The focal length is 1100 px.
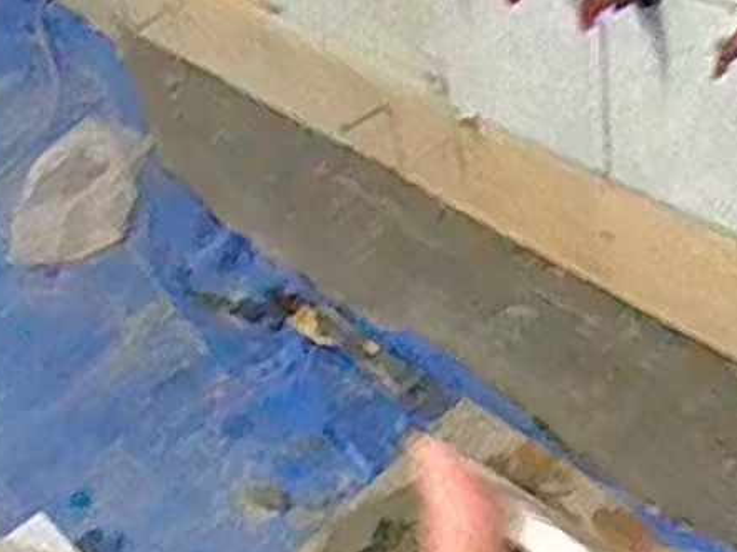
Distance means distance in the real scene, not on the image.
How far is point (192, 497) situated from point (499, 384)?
1.096ft

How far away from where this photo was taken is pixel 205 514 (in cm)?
111.7

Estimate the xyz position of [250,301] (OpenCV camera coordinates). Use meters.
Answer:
(-0.137, 0.030, 1.297)

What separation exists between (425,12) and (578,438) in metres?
0.41

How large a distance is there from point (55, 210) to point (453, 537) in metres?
1.26

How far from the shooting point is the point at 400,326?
1.15 meters

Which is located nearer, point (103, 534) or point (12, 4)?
point (103, 534)

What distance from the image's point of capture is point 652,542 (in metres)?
0.94

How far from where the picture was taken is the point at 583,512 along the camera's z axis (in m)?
0.99

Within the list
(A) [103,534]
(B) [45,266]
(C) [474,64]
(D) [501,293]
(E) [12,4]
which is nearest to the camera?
(C) [474,64]

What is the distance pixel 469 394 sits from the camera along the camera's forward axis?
1100 millimetres

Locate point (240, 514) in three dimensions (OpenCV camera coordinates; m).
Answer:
(-0.125, 0.235, 1.103)

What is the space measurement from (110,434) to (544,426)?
0.48 meters

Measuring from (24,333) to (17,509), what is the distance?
0.963ft

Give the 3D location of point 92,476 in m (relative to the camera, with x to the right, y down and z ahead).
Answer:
(-0.287, 0.208, 1.174)

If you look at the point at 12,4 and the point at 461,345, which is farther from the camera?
the point at 12,4

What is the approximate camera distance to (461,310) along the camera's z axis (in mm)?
1067

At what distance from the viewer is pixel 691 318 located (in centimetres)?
75.6

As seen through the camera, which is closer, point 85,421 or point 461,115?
point 461,115

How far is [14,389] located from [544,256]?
714mm

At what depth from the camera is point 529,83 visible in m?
0.75

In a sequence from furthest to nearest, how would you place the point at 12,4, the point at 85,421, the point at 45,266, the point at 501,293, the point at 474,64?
1. the point at 12,4
2. the point at 45,266
3. the point at 85,421
4. the point at 501,293
5. the point at 474,64

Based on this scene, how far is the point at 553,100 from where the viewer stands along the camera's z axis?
738mm
